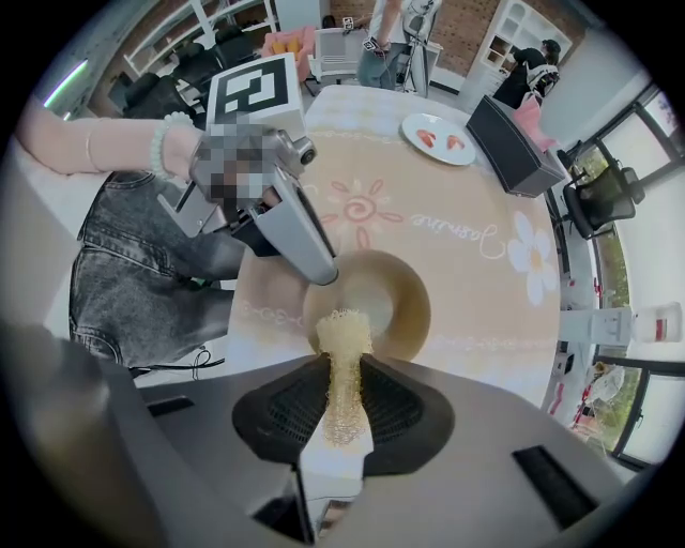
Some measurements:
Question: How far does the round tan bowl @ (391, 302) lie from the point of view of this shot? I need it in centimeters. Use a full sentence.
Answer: Seen from the camera, the round tan bowl @ (391, 302) lies at a depth of 18.4 cm.

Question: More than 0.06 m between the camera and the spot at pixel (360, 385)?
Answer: yep

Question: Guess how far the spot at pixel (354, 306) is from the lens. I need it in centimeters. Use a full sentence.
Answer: The distance from the camera to the spot at pixel (354, 306) is 18.9 cm.

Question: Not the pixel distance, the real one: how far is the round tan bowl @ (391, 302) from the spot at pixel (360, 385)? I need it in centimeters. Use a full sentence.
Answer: A straight line from the round tan bowl @ (391, 302) to the spot at pixel (360, 385) would be 10.7 cm long.

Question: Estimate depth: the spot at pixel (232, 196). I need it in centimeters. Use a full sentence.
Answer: Relative to the camera, the spot at pixel (232, 196) sits at a depth of 9.5 cm.

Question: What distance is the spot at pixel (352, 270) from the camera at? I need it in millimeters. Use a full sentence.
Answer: The distance between the lens and the spot at pixel (352, 270) is 169 mm.

